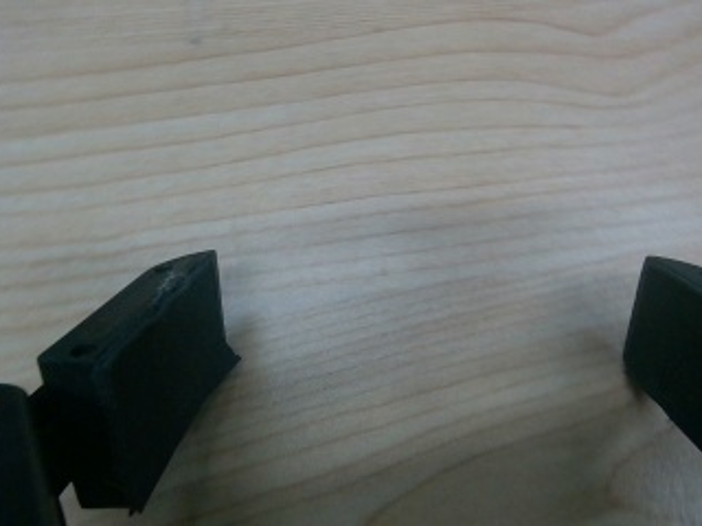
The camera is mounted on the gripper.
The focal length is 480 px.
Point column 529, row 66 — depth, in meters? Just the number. 0.134
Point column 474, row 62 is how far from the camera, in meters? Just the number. 0.135
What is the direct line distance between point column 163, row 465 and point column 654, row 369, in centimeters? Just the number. 8.1
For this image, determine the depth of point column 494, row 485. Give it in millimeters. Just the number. 87
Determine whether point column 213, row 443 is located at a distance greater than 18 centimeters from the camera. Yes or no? no
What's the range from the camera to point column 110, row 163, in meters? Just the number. 0.127
